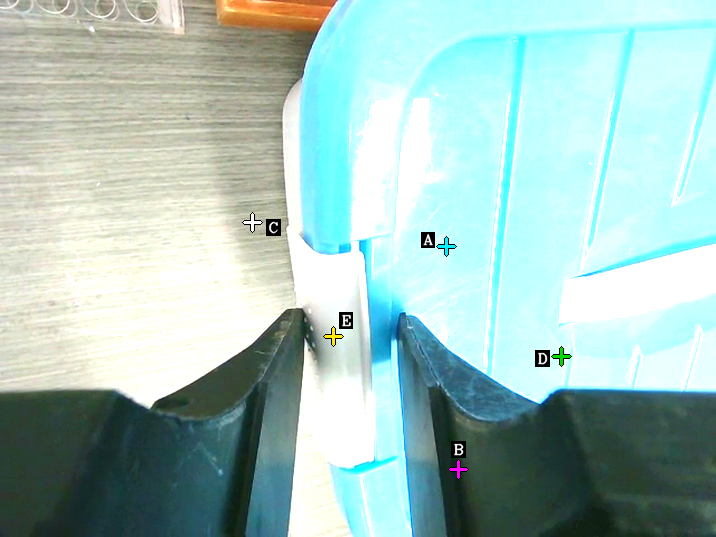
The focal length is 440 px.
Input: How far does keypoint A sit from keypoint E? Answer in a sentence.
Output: My estimate is 4.7 centimeters.
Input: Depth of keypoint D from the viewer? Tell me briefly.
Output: 18.4 centimeters from the camera.
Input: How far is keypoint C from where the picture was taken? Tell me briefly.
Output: 29.8 centimeters or so.
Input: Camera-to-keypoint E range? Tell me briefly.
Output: Somewhere near 13.4 centimeters.
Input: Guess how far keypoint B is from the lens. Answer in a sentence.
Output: The depth is 6.3 centimeters.
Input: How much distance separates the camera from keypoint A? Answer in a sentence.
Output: The camera is 14.3 centimeters from keypoint A.
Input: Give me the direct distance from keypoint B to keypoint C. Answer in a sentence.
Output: It's about 25.8 centimeters.
